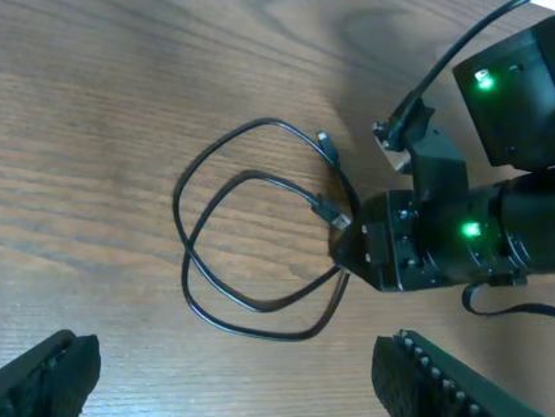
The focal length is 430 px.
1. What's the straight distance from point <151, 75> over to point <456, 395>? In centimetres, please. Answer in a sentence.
My estimate is 32.6 cm.
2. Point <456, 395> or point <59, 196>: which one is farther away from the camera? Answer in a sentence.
Point <59, 196> sits farther back.
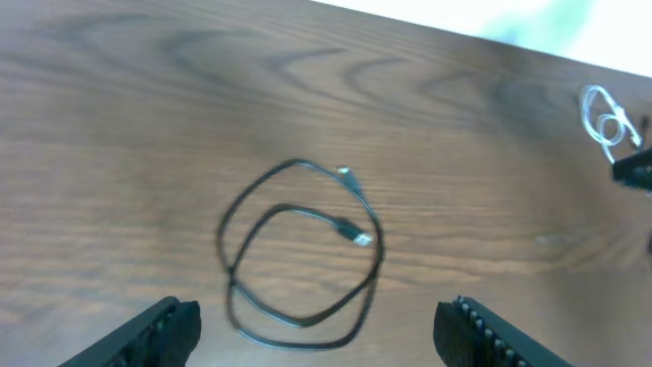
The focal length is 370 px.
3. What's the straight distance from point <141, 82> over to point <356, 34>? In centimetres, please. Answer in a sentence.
My estimate is 26.3 cm.
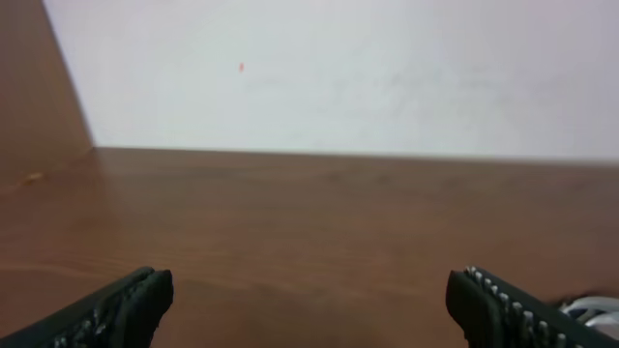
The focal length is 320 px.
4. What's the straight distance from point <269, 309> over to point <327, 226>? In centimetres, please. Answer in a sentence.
My estimate is 14.5 cm.
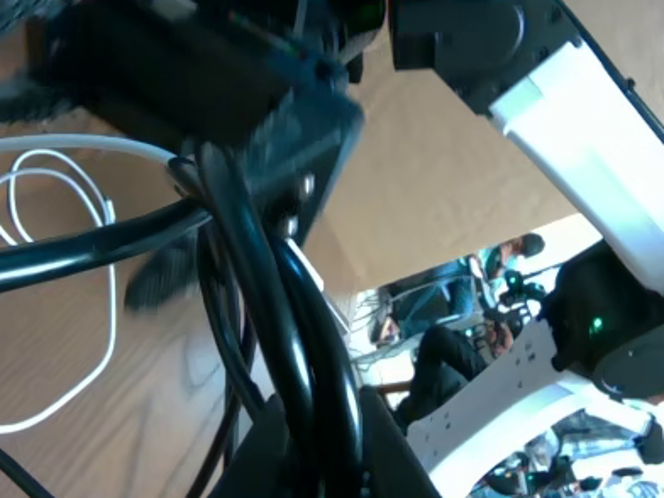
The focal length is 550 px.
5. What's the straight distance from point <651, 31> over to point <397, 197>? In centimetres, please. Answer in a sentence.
My estimate is 47.9 cm.
